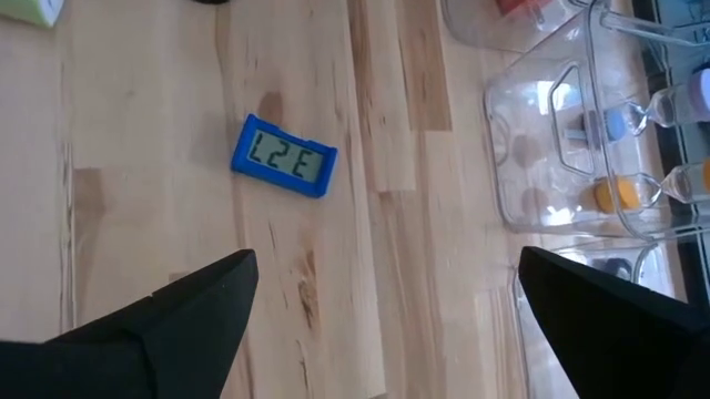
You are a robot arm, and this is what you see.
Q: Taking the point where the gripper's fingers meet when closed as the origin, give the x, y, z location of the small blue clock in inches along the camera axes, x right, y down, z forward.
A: -2.5, -1.7, 4.8
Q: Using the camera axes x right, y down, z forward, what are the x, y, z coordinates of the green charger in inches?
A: -6.5, -3.8, 7.3
